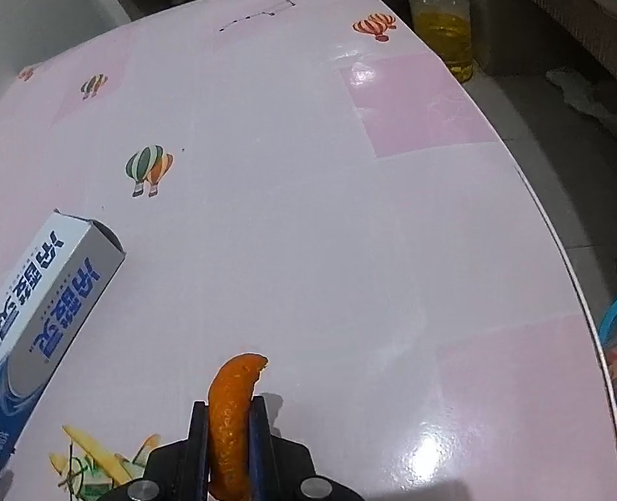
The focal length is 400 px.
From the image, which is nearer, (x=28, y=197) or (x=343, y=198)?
(x=343, y=198)

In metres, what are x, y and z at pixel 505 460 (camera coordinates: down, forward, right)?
(0.069, 0.116, 0.075)

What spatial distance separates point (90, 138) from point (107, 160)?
54 mm

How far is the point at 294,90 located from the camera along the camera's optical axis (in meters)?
0.258

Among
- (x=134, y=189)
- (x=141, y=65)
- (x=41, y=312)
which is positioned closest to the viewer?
(x=41, y=312)

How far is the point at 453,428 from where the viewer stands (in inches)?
5.00

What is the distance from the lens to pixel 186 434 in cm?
14.4

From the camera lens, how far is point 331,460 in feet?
0.424

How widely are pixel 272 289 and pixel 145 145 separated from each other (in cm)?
16.6

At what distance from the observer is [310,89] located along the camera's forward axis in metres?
0.256

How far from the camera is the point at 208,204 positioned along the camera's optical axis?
21.5 cm

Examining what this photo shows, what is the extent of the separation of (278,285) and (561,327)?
12.6cm

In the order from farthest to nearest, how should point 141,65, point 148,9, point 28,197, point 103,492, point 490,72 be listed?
point 148,9 > point 490,72 > point 141,65 > point 28,197 > point 103,492

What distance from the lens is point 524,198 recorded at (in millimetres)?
176

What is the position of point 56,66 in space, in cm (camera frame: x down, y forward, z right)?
(-29.7, 46.4, -35.0)

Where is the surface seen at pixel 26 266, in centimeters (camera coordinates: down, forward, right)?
(0.3, 17.8, -15.2)

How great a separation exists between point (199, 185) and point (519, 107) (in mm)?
960

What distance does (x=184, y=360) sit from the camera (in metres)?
0.165

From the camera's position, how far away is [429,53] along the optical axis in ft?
0.837

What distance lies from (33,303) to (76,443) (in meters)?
0.075

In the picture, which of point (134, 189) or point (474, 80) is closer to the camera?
point (134, 189)

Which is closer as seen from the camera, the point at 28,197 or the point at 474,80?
the point at 28,197

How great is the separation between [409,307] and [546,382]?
0.065 meters
